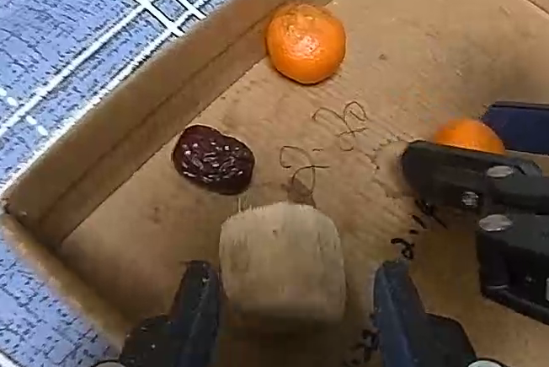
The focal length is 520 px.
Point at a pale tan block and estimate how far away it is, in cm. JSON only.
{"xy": [284, 266], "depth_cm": 12.8}
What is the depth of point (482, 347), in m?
0.158
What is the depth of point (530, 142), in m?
0.180
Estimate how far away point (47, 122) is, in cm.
16.5
